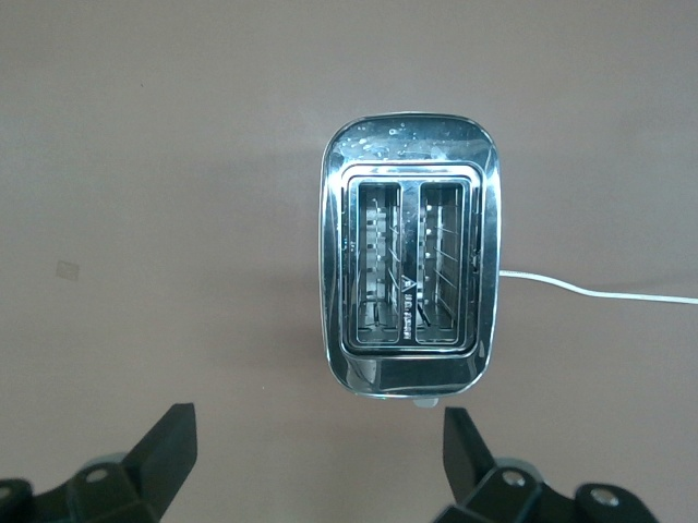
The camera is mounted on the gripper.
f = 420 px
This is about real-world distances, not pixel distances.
Now find how far the spot at pixel x=315, y=317 is from the spot at pixel x=520, y=132. Reply in plain English. Close to 34.8 cm.
The spot at pixel x=309, y=489 is how far from the camera? Reply in plain English. The depth is 58.9 cm.
Estimate, in the real 3D scene, the distance from the spot at pixel x=235, y=140 to the spot at pixel x=25, y=323. Reply in plain English. 37.7 cm
